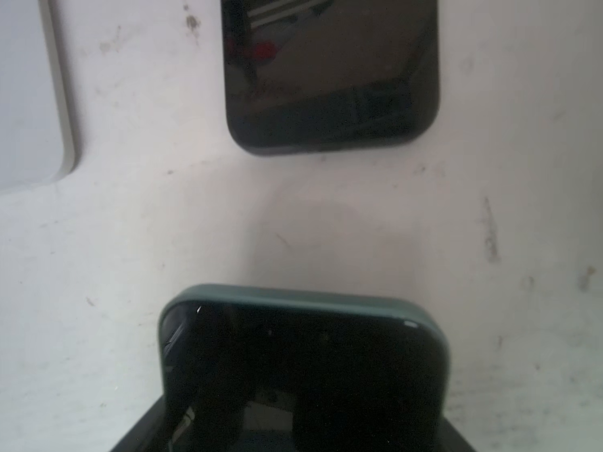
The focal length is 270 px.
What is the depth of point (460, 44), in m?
0.093
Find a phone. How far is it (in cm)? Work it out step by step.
Position in the image: (331, 66)
Opposite edges: (225, 77), (438, 72)
Apparent size = sqrt((438 - 225)^2 + (77 - 72)^2) = 213 px
Real size: about 7.2 cm
Distance from the camera = focal length * real size / apparent size = 270 * 7.2 / 213 = 9.1 cm
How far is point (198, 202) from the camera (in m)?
0.104
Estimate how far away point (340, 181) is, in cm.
9.9
